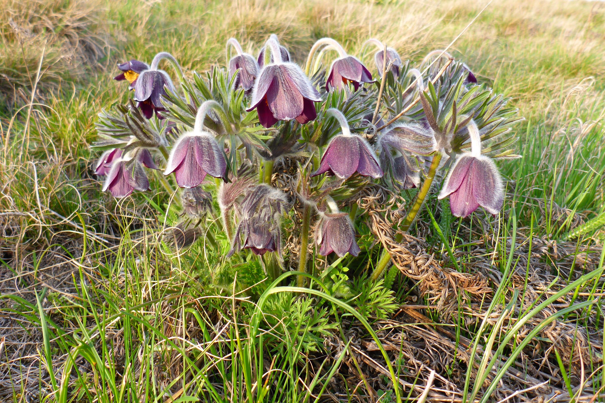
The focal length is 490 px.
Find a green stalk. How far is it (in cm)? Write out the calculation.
Location: (409, 215)
Endpoints: (374, 280), (440, 153)
Span in the image = √((440 - 374)² + (280 - 153)²) = 143 px
True span ≈ 7.6 cm
Depth = focal length · true span / span in the image = 490 · 7.6 / 143 = 26.0 cm
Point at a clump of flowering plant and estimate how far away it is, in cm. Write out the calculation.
Location: (305, 144)
Endpoints: (99, 147), (513, 141)
Span in the image = √((513 - 99)² + (147 - 141)²) = 414 px
True span ≈ 22.2 cm
Depth = focal length · true span / span in the image = 490 · 22.2 / 414 = 26.3 cm
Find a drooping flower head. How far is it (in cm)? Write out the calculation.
Location: (473, 181)
Endpoints: (469, 215), (473, 121)
Span in the image = √((473 - 469)² + (215 - 121)²) = 94 px
True span ≈ 4.2 cm
Depth = focal length · true span / span in the image = 490 · 4.2 / 94 = 21.9 cm
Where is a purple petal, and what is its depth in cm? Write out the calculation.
Location: (487, 184)
Endpoints: (479, 157), (495, 213)
Span in the image = √((495 - 479)² + (213 - 157)²) = 58 px
True span ≈ 2.6 cm
Depth = focal length · true span / span in the image = 490 · 2.6 / 58 = 22.0 cm
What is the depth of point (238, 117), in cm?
24.6
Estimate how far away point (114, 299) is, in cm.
31.8
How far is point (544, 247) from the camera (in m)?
0.338
